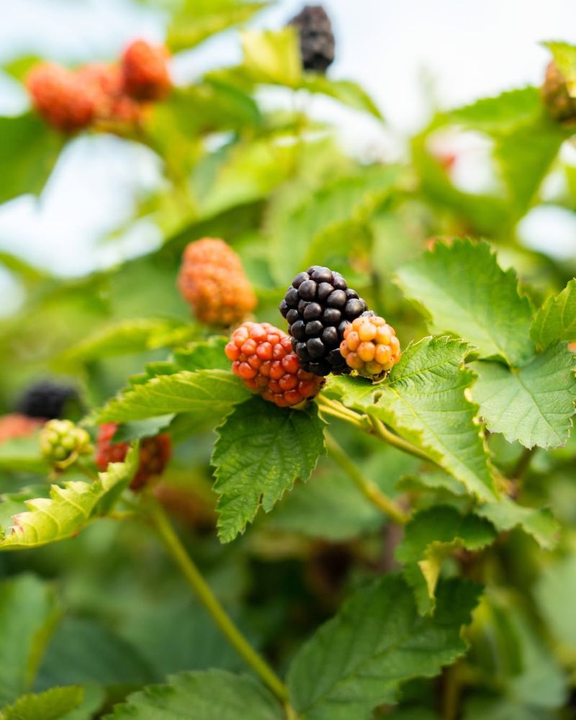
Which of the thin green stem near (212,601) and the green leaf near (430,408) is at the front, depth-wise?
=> The green leaf, by the look of it.
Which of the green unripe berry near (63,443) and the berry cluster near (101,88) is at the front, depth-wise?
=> The green unripe berry, by the look of it.
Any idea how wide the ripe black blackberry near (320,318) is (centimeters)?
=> The ripe black blackberry near (320,318): about 1.6 cm.
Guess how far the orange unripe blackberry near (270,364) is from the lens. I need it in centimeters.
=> It's roughly 23.4 cm from the lens.
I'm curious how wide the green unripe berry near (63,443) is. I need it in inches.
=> The green unripe berry near (63,443): about 0.5 in.
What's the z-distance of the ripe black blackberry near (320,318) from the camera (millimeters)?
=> About 231 mm from the camera.
